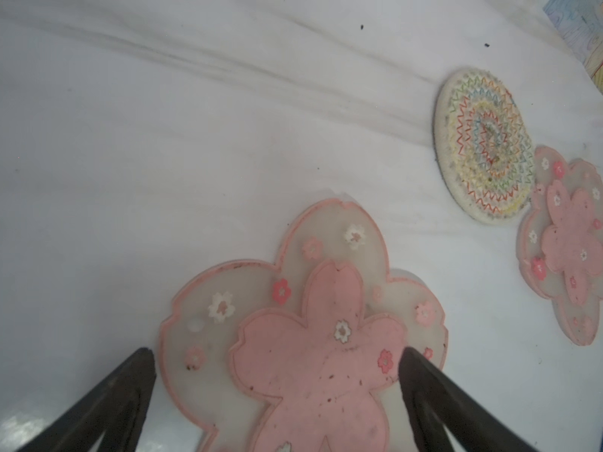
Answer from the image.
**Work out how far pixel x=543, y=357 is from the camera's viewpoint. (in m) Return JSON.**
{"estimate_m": 0.215}

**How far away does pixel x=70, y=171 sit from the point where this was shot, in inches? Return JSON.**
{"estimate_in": 3.4}

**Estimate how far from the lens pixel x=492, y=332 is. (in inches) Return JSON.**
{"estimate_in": 7.5}

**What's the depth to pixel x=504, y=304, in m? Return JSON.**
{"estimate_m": 0.198}

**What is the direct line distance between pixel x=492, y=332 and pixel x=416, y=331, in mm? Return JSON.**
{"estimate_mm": 71}

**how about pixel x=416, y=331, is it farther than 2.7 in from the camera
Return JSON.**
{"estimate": true}

